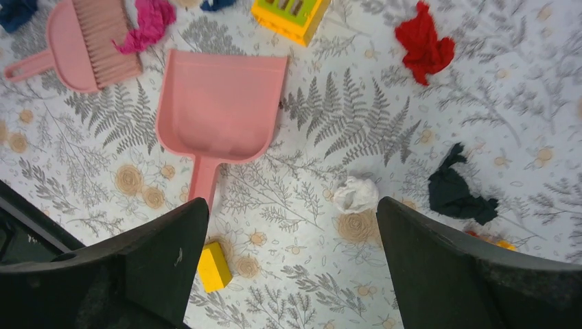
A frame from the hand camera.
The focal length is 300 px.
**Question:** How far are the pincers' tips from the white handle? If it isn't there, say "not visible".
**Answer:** not visible

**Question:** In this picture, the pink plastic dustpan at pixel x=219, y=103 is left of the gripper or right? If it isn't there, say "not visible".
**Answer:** left

